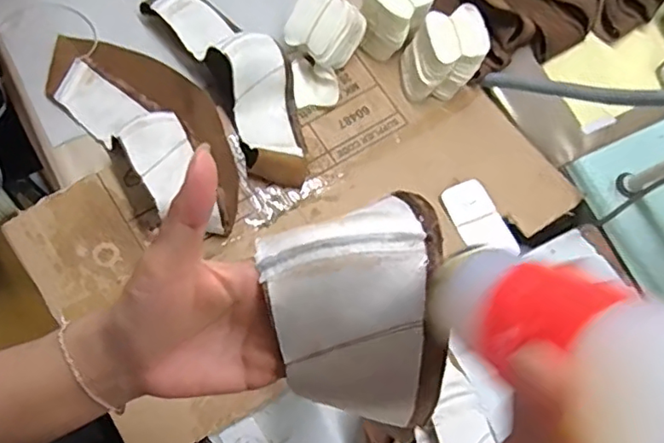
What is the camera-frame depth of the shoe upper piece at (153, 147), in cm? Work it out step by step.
Edges: (57, 38), (233, 227)
Physical size across the line of sight: about 30.9 cm
Size in the image = sqrt((233 - 57)^2 + (227 - 38)^2) = 258 px
Focal length: about 560 px
Distance from the camera = focal length * physical size / size in the image = 560 * 30.9 / 258 = 67.1 cm
